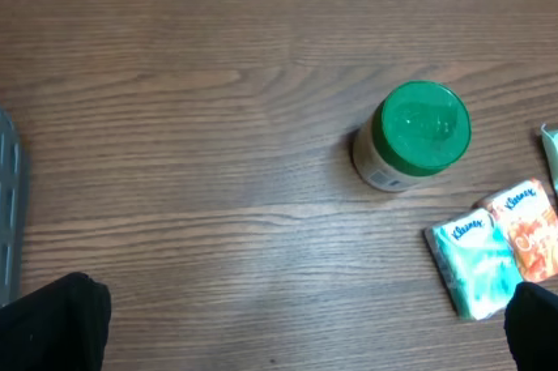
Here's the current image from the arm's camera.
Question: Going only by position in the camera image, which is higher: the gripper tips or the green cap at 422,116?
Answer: the green cap at 422,116

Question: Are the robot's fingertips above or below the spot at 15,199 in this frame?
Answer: below

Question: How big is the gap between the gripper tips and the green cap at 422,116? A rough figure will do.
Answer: ~9 inches

